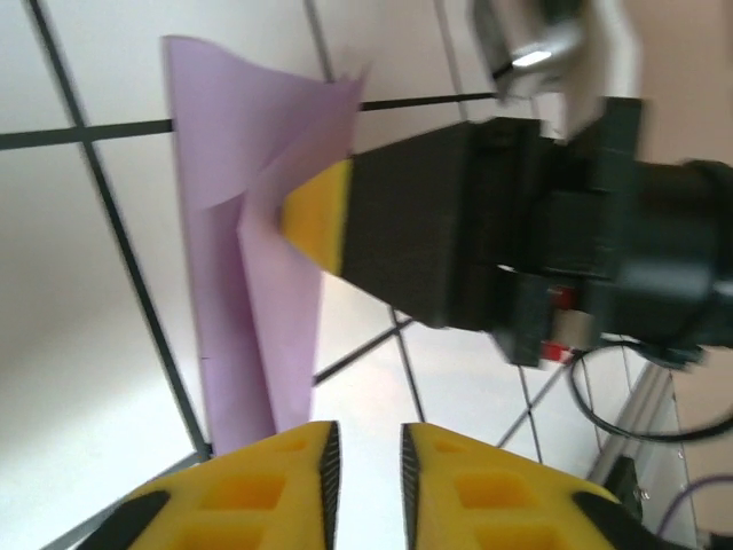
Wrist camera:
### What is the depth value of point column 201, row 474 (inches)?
3 in.

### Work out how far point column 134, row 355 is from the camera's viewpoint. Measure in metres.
That's 0.13 m.

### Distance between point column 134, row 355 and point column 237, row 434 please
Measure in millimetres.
Estimated: 44 mm.

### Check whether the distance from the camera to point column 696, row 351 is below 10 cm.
no

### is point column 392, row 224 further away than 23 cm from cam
no

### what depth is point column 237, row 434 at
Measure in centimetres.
It's roughly 15 cm from the lens.

